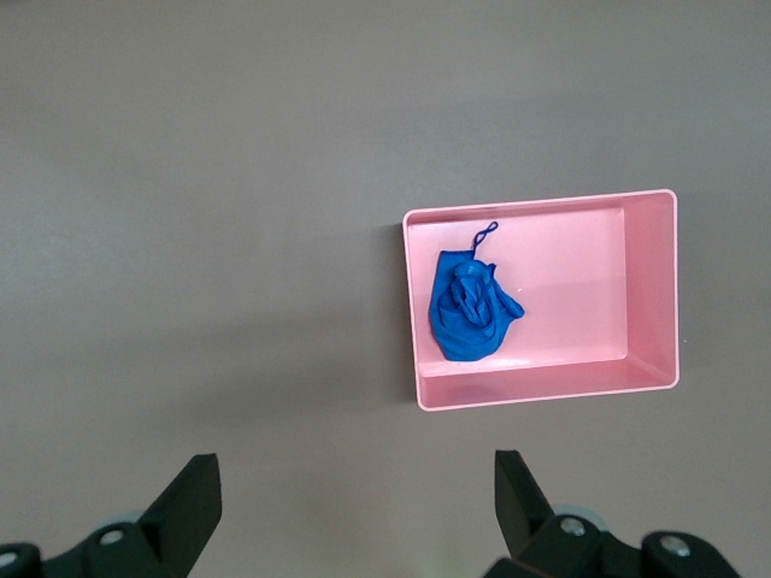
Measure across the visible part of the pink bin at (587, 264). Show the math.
Real span ≈ 33.1 cm
Edges: (411, 311), (676, 289)
Span in the image = √((676 − 411)² + (311 − 289)²) = 266 px
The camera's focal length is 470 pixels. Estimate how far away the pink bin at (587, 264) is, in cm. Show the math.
Distance from the camera = focal length × real span / span in the image = 470 × 33.1 / 266 = 58.5 cm
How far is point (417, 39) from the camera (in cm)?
60.3
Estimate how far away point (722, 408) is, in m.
0.676
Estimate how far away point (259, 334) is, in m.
0.649
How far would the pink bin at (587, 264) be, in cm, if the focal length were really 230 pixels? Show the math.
Distance from the camera = focal length × real span / span in the image = 230 × 33.1 / 266 = 28.6 cm
